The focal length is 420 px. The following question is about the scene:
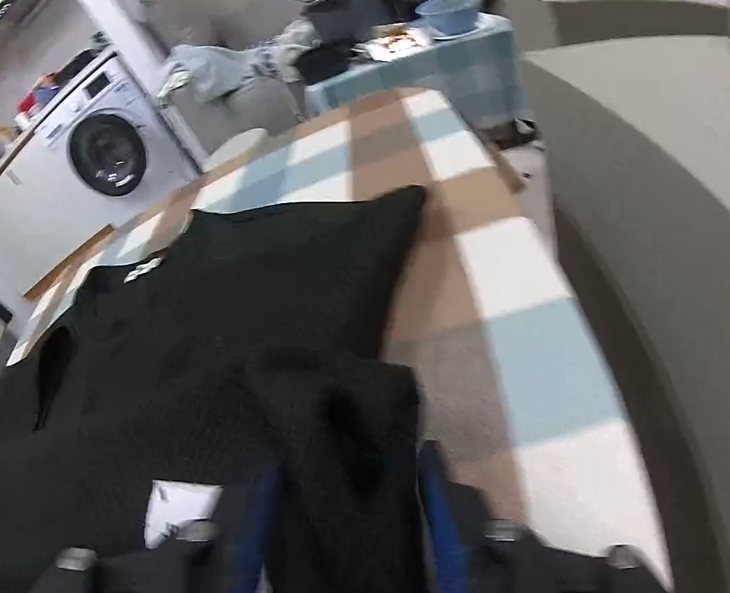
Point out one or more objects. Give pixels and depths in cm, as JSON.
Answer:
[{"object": "checkered table", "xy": [519, 319], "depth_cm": 17.5}]

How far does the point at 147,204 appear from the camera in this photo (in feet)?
6.936

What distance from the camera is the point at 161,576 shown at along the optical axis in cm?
5.5

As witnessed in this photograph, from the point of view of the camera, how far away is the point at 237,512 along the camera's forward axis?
8.2cm

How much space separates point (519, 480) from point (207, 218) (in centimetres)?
34.5

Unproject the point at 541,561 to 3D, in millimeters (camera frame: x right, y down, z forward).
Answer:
(36, 50, 63)

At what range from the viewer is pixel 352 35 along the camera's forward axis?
1060 mm

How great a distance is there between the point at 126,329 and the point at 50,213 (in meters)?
2.665

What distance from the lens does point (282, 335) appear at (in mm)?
216

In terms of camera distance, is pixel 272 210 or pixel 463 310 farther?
pixel 272 210

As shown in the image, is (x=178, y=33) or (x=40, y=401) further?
(x=178, y=33)

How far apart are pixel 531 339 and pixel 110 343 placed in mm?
325

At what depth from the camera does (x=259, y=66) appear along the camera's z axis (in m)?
1.533

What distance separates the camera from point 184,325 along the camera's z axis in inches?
10.55

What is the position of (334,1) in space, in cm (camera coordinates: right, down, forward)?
(-7.9, -90.5, 101.1)

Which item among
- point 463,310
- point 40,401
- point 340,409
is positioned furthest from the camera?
point 40,401

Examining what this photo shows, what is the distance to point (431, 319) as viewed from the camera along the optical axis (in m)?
0.194

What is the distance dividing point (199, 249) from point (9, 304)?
135.21 inches
